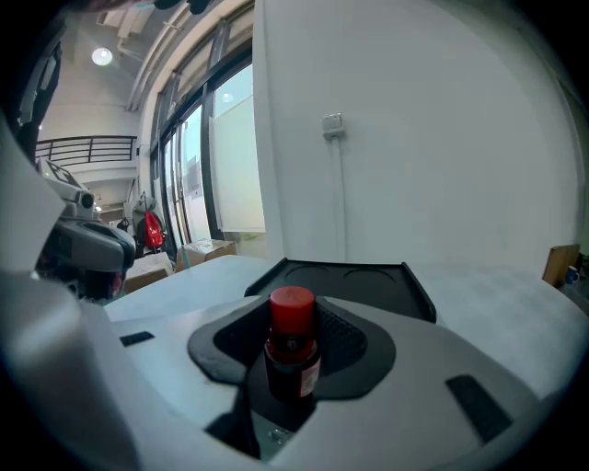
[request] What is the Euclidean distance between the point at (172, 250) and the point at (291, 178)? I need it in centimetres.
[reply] Best guess: 271.1 centimetres.
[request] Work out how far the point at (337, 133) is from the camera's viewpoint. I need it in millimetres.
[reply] I'd say 454 millimetres.
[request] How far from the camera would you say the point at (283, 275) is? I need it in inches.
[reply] The depth is 9.9 inches.
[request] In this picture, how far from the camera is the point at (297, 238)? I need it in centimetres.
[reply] It's roughly 62.6 centimetres from the lens.
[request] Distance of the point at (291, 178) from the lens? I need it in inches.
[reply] It's about 22.7 inches away.
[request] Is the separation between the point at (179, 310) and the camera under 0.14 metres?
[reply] no
